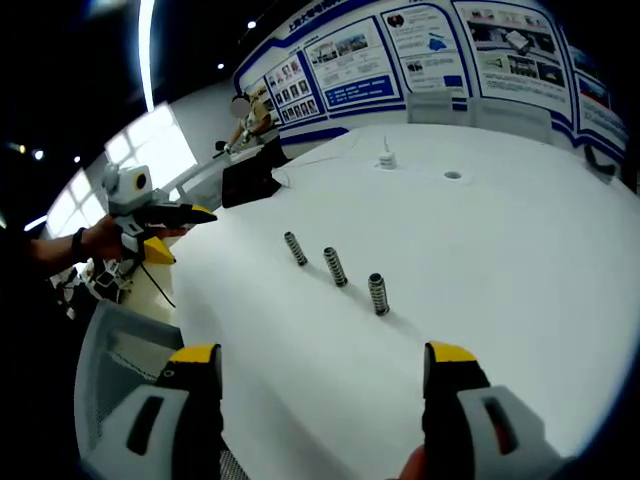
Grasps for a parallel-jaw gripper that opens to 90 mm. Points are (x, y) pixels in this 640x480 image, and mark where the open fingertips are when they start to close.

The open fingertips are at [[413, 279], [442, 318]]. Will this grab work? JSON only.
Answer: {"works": false, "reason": "misses"}

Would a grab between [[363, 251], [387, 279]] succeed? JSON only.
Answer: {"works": false, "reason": "misses"}

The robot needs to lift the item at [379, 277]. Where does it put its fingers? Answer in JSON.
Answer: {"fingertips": [[361, 318], [394, 277]]}

